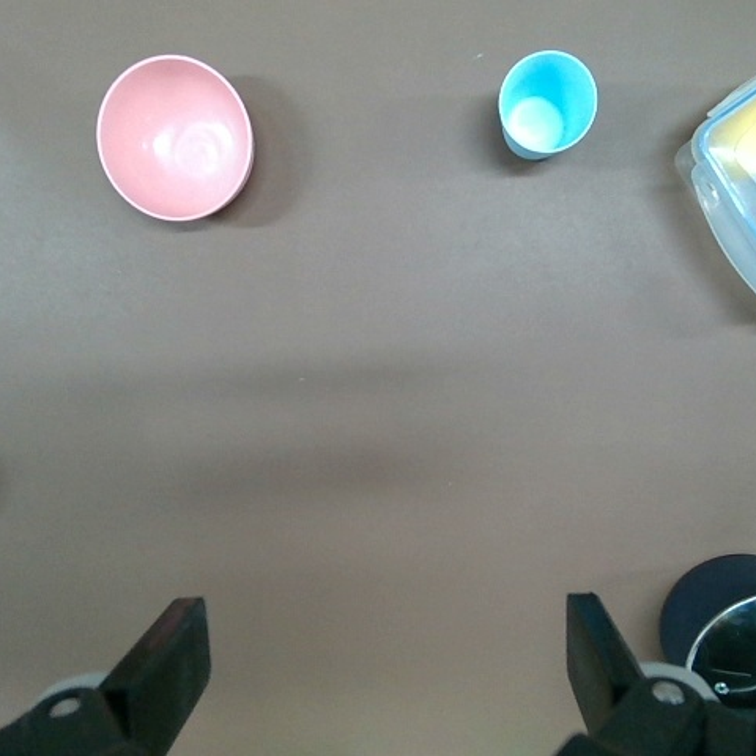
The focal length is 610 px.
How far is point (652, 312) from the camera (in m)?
0.570
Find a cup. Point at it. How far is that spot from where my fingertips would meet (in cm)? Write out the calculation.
Where the fingertips would meet: at (390, 602), depth ≈ 16.4 cm
Cup: at (547, 103), depth ≈ 54.8 cm
Ahead = object depth − fingertip depth = 54.8 − 16.4 = 38.4 cm
Right of the fingertips ≈ 11.6 cm
Down from the fingertips ≈ -31.0 cm
Distance = √(ahead² + right² + down²) = √(38.4² + 11.6² + (-31.0)²) = 50.7 cm
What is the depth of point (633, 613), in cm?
62.0
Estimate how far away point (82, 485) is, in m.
0.625
